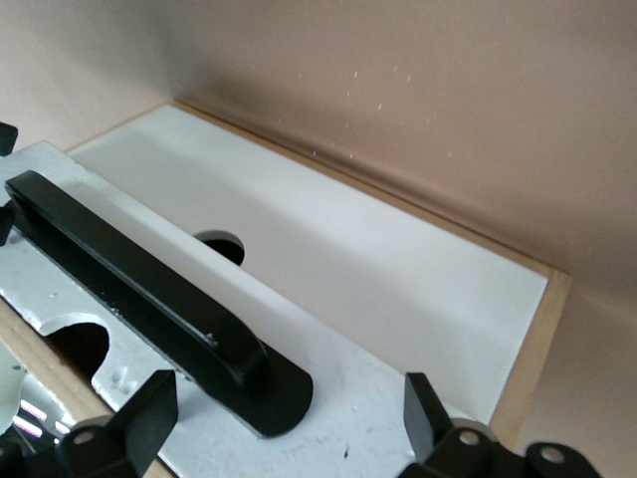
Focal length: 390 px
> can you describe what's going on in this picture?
a white panel with a black handle sits in front of another white board that has a wood-coloured edge. black gripper parts poke in along the bottom and left, and there's a plain beige surface with a few white specks behind it all.
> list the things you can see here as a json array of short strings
["white panel with a black handle", "white board with a wooden edge", "round holes", "black gripper parts", "beige wall"]
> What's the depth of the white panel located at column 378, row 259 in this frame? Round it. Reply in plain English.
Measured from the camera, the white panel located at column 378, row 259 is 9in away.
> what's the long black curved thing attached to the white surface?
it's a handle.
